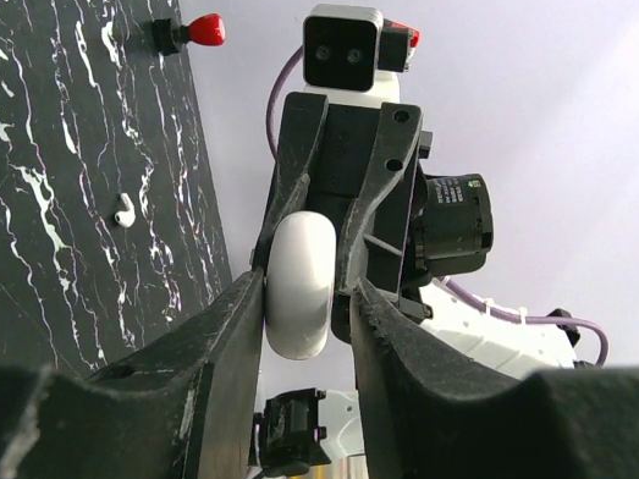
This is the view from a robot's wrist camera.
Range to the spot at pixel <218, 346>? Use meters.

0.086 meters

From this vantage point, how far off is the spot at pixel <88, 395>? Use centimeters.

3.9 centimeters

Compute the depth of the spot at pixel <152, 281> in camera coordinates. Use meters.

0.474 meters

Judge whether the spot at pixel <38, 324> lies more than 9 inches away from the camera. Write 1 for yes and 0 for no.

1

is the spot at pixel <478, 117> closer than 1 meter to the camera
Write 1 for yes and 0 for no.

1

